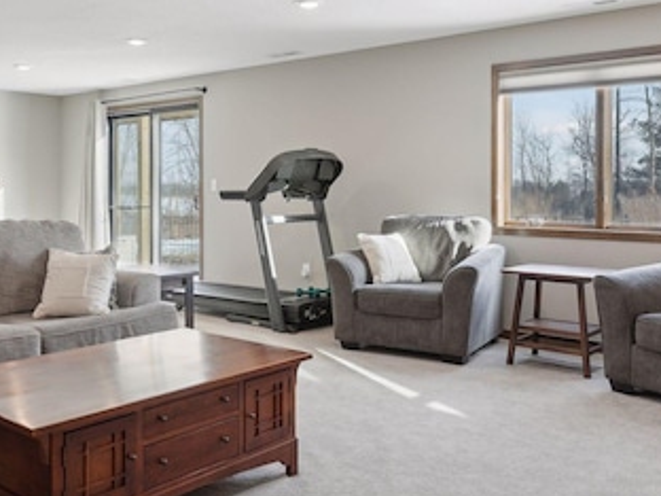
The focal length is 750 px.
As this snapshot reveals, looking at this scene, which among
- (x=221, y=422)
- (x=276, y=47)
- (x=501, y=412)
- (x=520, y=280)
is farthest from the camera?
(x=276, y=47)

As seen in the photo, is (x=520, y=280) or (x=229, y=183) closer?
(x=520, y=280)

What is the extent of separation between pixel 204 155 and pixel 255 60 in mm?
1262

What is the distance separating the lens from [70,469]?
2.27 m

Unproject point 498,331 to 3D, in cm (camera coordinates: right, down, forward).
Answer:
(119, 59, 576)

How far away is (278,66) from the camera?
7.04 m

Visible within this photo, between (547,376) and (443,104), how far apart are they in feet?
7.53

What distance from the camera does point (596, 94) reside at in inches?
218

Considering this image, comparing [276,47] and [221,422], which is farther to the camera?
[276,47]

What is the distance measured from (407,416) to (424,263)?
1.91 metres

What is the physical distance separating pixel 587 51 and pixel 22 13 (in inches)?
152

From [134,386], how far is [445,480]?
4.28 ft

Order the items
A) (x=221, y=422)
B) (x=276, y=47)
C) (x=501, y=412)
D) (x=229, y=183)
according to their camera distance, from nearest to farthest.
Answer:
(x=221, y=422) → (x=501, y=412) → (x=276, y=47) → (x=229, y=183)

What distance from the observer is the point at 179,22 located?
5112 millimetres

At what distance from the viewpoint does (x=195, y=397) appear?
2692 millimetres

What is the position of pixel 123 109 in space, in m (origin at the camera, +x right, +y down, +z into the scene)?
(-2.39, -1.60, 8.38)

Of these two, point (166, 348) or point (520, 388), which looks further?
point (520, 388)

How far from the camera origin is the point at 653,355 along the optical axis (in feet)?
14.1

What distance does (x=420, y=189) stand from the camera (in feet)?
20.5

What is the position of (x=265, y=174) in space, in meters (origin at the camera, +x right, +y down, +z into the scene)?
(-0.51, -0.57, 5.77)

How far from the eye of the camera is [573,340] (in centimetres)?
509

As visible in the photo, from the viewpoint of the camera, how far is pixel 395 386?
4.48m

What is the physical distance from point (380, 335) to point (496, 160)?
1628mm
